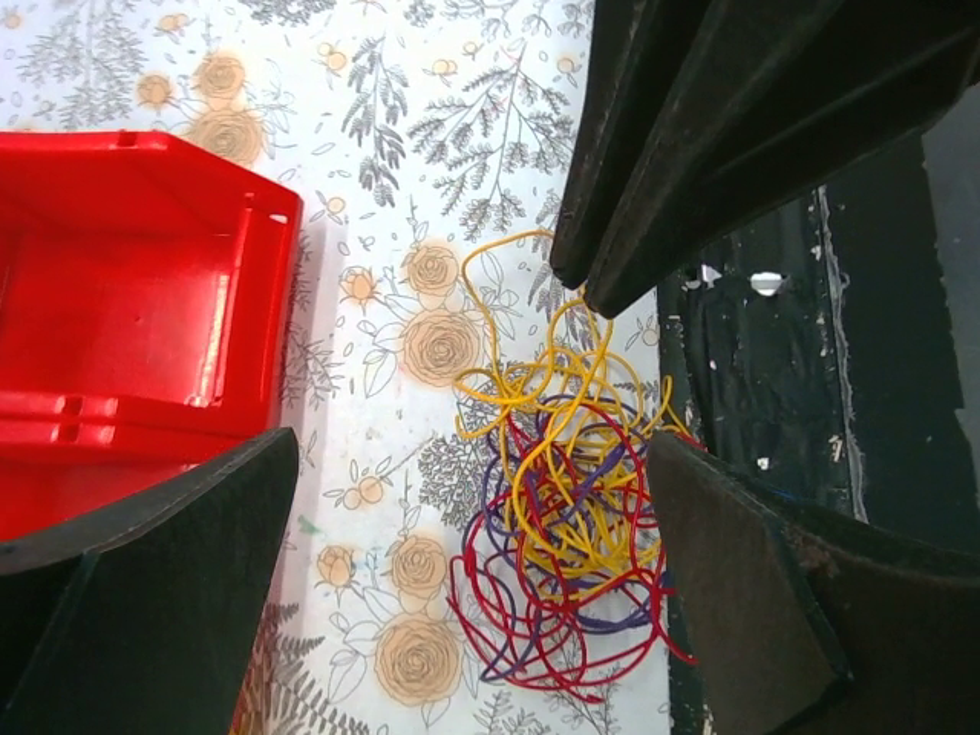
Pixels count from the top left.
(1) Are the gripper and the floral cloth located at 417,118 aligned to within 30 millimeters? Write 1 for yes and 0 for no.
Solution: 0
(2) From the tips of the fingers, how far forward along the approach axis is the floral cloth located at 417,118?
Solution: 236 millimeters
